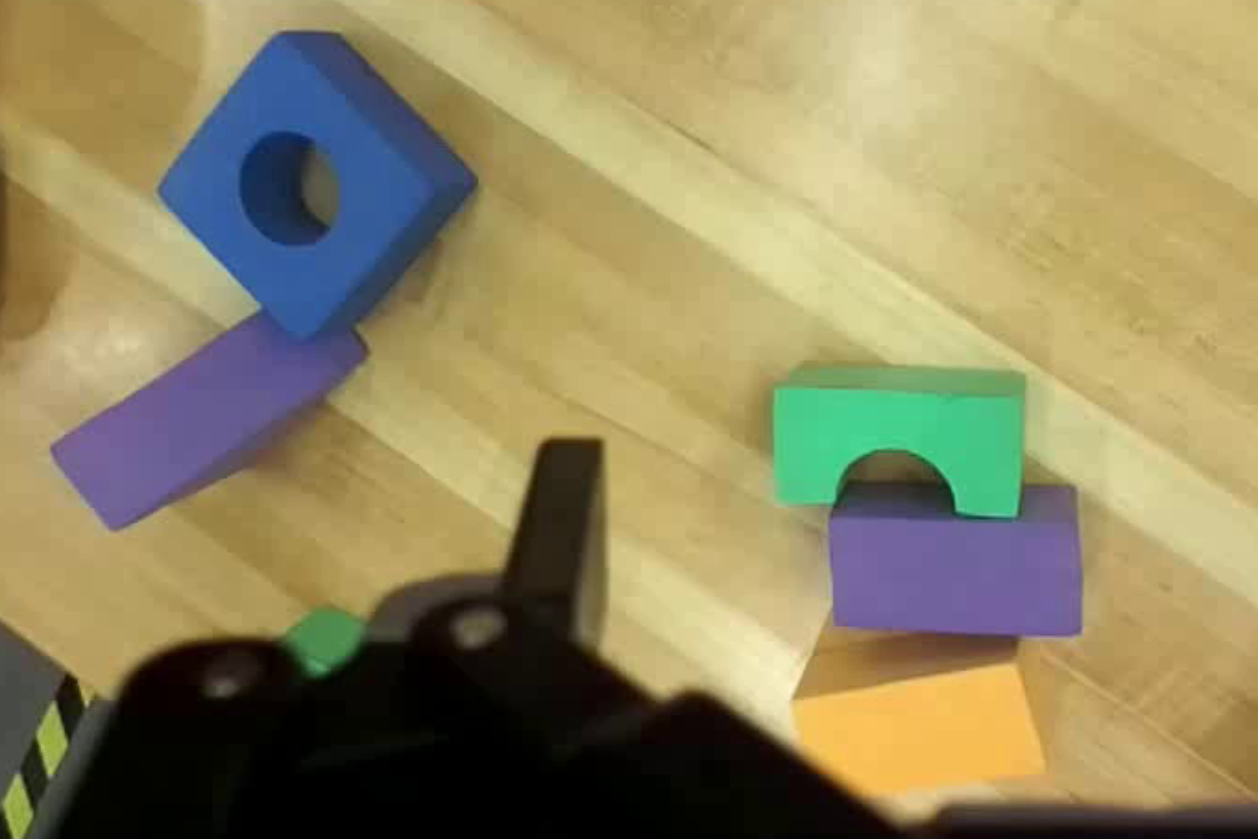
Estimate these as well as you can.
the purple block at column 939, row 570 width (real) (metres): 0.038
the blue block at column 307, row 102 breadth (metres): 0.082
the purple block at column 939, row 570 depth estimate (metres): 0.425
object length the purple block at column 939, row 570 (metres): 0.078
